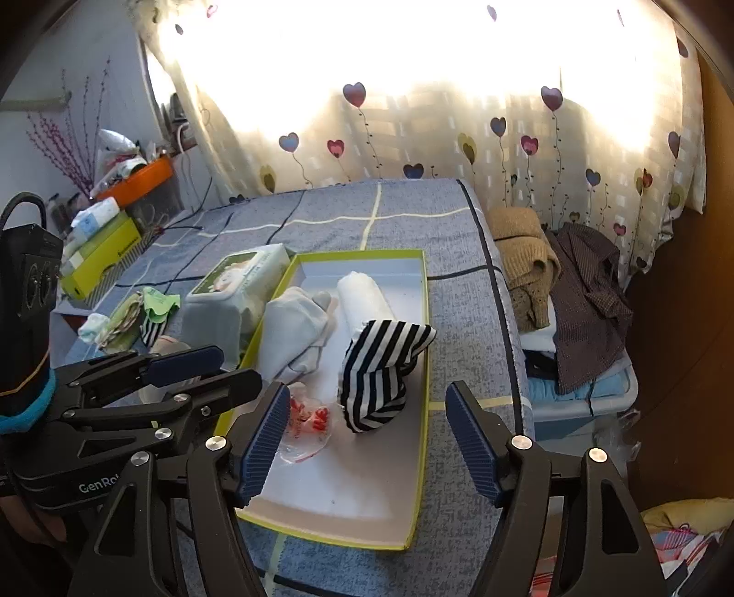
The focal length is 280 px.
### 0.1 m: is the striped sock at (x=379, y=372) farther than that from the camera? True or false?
true

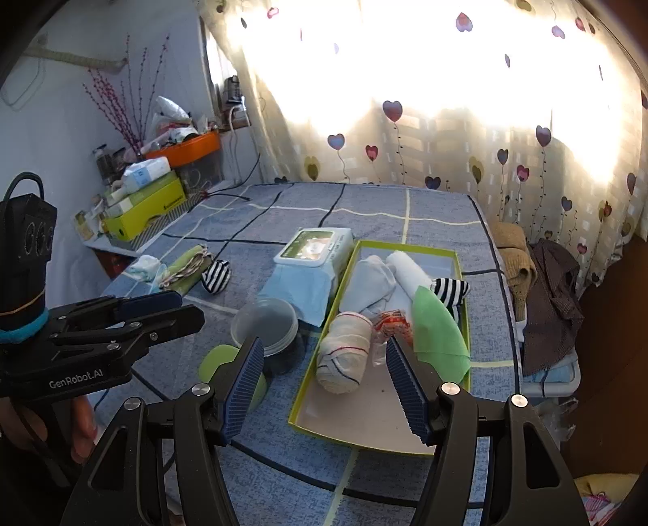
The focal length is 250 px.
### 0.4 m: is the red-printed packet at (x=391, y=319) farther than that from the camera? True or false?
false

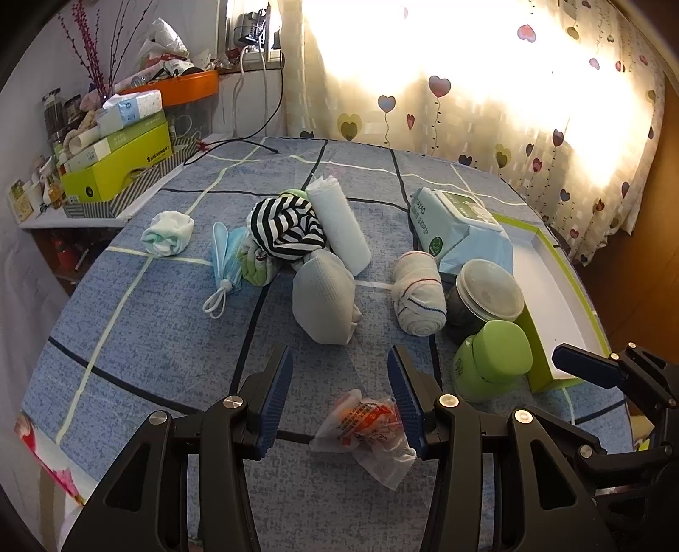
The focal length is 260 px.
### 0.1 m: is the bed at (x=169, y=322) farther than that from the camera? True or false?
true

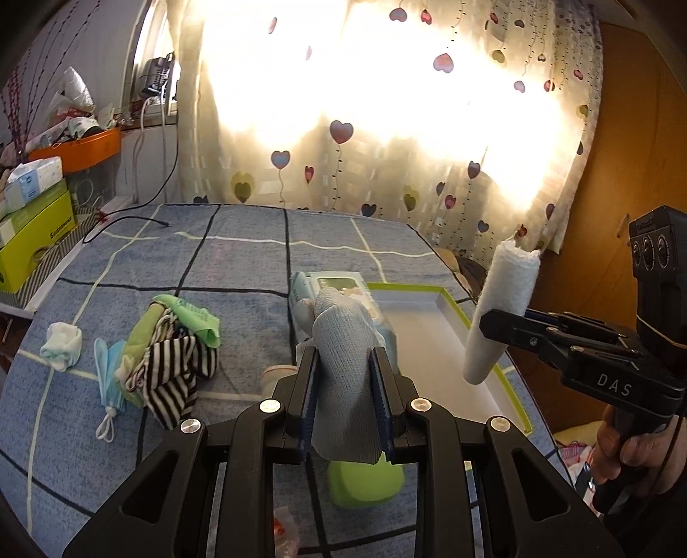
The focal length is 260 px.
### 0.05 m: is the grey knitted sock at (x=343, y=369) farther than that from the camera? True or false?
true

